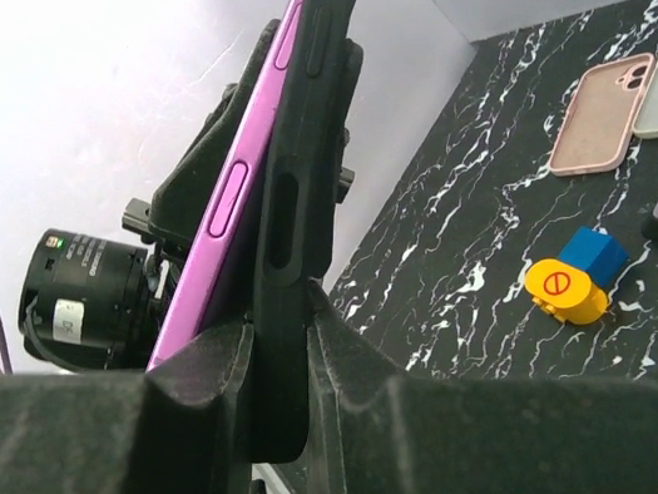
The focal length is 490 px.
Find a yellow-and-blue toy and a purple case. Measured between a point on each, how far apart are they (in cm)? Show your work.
Yellow-and-blue toy: at (565, 283), depth ≈ 41.2 cm
Purple case: at (186, 312), depth ≈ 10.9 cm
Difference in the image plane ≈ 25.8 cm
Depth difference = 41.2 - 10.9 = 30.3 cm
Distance = sqrt(difference in the image plane^2 + depth difference^2) = sqrt(25.8^2 + 30.3^2) = 39.8 cm
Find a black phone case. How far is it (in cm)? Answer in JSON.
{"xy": [306, 148], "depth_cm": 10.6}
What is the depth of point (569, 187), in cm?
50.0
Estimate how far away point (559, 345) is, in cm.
42.0
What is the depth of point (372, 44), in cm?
79.3
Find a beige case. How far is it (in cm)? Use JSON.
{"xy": [593, 139], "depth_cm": 50.5}
